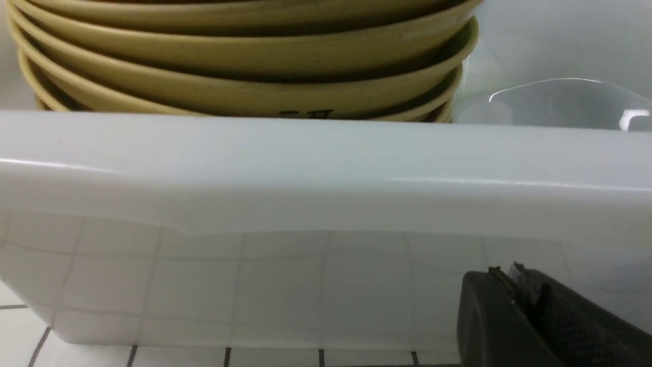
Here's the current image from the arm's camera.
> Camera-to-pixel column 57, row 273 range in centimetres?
16.5 cm
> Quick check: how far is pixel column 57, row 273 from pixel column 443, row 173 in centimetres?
14.0 cm
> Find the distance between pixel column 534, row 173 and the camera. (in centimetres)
11.0 cm
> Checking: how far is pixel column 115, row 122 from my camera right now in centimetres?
11.9 cm
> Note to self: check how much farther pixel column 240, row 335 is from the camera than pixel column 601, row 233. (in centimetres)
9.4 cm
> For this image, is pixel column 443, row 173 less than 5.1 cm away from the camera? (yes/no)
no
